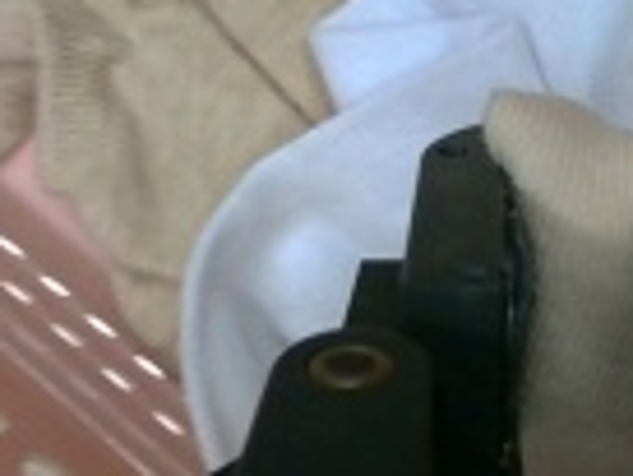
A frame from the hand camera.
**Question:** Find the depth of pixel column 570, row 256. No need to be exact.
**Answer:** 4 inches

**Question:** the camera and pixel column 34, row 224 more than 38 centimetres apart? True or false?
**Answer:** false

